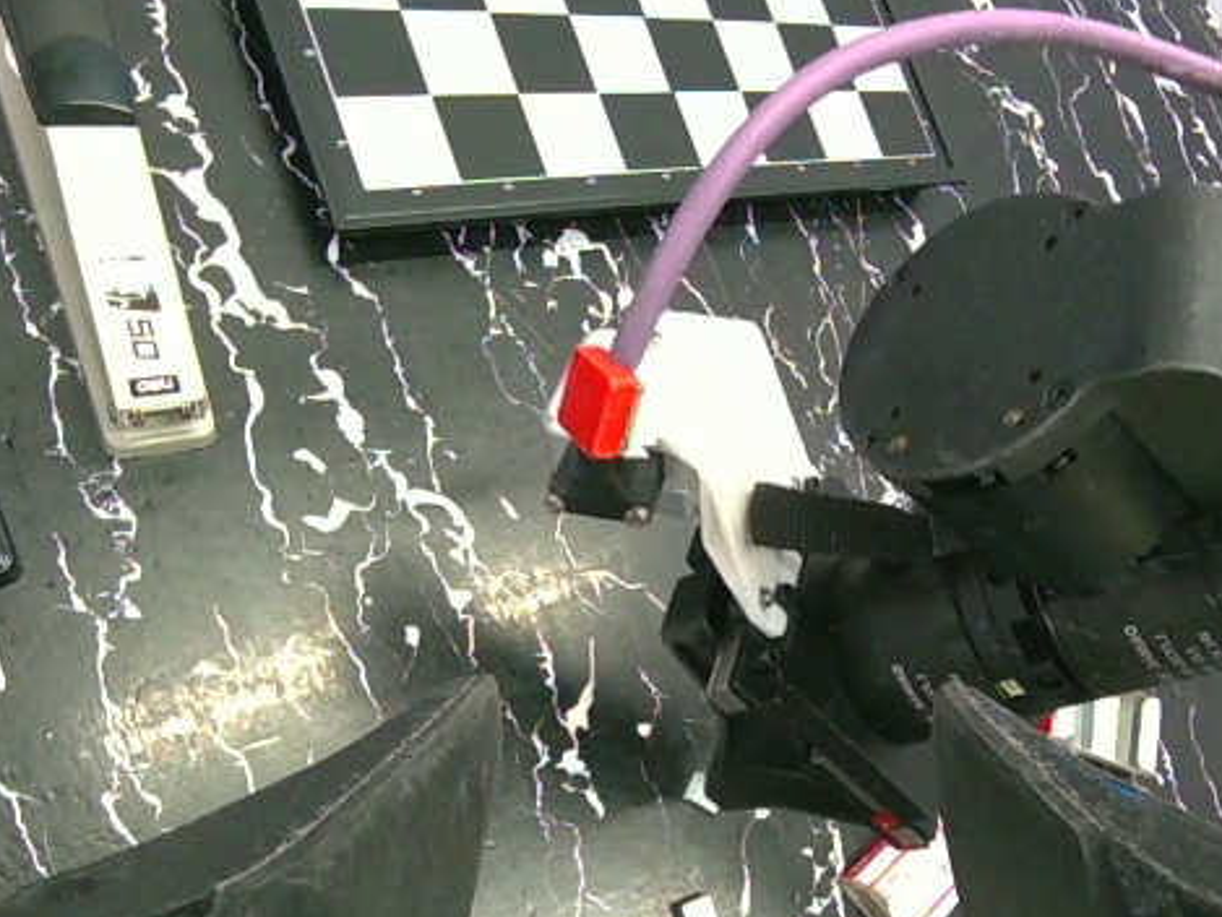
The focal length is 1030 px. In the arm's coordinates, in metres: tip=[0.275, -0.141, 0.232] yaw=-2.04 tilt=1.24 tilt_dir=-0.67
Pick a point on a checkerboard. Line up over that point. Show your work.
Checkerboard: pixel (470, 84)
Spot straight below the gripper: (385, 816)
Error right in the picture ≈ -0.004 m
Error up in the picture ≈ 0.268 m
Picture right, in the arm's axes = (cos(yaw), sin(yaw)) = (cos(-2.04), sin(-2.04)) = (-0.452, -0.892)
Picture up, in the arm's axes = (-sin(yaw), cos(yaw)) = (0.892, -0.452)
Move = error right × picture right + error up × picture up = -0.004 × (-0.452, -0.892) + 0.268 × (0.892, -0.452) = (0.241, -0.118) m
Target = tip + move = (0.275, -0.141) + (0.241, -0.118) = (0.516, -0.259) m
Distance to move = √(0.241² + (-0.118)²) = 0.268 m
Lined up to begin with (within 0.02 m)? 0.268 ≥ 0.02, so no
